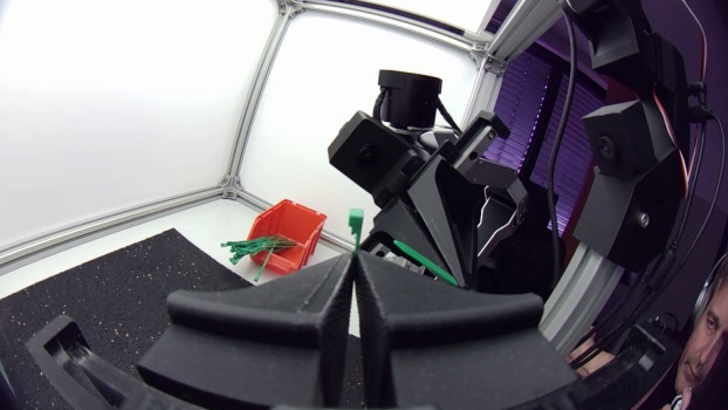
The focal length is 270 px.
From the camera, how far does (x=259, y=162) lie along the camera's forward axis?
902 millimetres

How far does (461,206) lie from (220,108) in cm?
83.5

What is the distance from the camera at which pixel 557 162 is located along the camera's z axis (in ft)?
6.938

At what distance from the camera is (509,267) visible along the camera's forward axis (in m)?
1.245

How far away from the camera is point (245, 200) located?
3.013ft

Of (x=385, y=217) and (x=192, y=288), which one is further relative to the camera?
(x=192, y=288)

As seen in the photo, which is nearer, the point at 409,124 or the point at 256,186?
the point at 409,124

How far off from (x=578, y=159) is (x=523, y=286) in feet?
5.922

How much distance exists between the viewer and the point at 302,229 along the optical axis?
2.581 feet

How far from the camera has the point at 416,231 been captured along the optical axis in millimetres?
147

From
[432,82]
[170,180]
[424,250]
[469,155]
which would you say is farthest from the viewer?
[170,180]

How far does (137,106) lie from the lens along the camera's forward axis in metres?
0.428

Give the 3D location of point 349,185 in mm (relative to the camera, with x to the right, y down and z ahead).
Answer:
(-47, -62, 853)

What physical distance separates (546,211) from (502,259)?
0.604 meters

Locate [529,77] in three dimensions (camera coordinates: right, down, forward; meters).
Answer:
(1.697, -1.241, 2.078)

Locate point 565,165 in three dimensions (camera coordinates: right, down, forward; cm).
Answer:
(204.8, -34.9, 209.7)

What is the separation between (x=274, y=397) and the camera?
2.9cm

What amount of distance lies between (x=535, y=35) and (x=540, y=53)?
2374 millimetres

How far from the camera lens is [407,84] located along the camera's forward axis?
0.733 ft

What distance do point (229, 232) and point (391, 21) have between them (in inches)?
31.94

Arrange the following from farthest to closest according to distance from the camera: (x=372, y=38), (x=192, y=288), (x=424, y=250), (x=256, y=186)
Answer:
(x=256, y=186) > (x=372, y=38) > (x=192, y=288) > (x=424, y=250)

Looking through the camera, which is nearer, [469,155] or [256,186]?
[469,155]

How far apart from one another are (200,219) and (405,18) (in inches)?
34.92
